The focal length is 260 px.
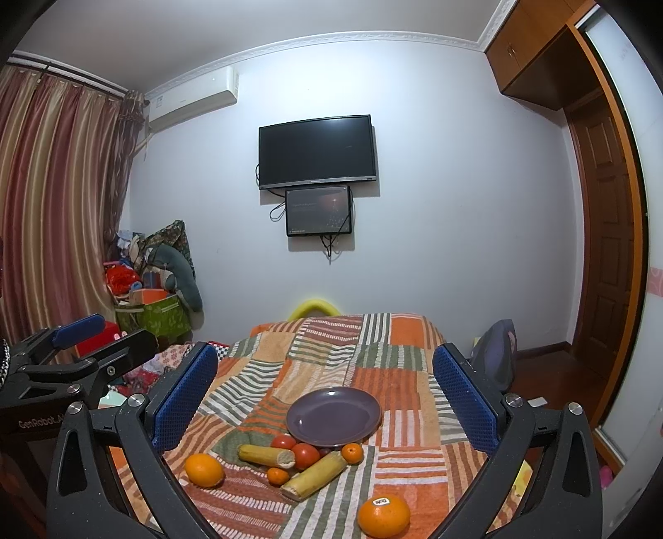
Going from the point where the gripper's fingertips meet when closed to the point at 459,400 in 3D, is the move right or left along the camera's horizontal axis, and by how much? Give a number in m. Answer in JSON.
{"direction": "right", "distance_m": 0.055}

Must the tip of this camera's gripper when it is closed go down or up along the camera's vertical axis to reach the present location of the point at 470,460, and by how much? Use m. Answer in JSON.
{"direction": "down", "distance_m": 0.275}

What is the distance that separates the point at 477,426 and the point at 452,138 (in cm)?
175.6

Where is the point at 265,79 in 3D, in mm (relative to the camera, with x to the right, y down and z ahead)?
(-428, -1431, 1444)

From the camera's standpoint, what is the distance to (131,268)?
1.500 m

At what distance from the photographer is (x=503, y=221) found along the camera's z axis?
136.2cm

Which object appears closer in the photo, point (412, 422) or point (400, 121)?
point (412, 422)

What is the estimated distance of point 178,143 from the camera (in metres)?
1.612

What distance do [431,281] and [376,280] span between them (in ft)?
1.148

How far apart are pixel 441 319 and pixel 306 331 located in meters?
1.076

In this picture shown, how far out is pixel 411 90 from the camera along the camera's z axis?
1.318 metres

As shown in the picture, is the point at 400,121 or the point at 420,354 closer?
the point at 420,354

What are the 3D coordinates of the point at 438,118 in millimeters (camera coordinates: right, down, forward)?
(746, -1024, 1326)

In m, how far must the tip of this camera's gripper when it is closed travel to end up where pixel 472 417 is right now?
0.080

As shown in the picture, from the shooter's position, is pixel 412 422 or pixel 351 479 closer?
pixel 351 479

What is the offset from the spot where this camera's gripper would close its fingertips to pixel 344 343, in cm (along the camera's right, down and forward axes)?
(6.4, 17.9, 66.5)

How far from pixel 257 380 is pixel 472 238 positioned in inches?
57.33

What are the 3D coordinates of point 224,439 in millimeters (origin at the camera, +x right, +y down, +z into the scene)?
(-191, 316, 393)

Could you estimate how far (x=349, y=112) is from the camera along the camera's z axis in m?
1.411

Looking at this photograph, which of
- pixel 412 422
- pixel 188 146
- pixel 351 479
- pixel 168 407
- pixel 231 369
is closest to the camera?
pixel 168 407

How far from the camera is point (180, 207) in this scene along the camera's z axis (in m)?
1.676

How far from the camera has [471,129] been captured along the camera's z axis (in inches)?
51.18

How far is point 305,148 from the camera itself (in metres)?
1.426

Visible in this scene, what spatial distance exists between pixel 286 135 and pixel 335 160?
0.363 metres

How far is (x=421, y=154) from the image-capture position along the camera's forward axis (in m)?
1.389

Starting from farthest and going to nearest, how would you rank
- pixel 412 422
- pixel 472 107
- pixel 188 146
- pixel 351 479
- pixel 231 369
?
pixel 188 146, pixel 472 107, pixel 231 369, pixel 412 422, pixel 351 479

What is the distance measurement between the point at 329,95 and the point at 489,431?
1.841 m
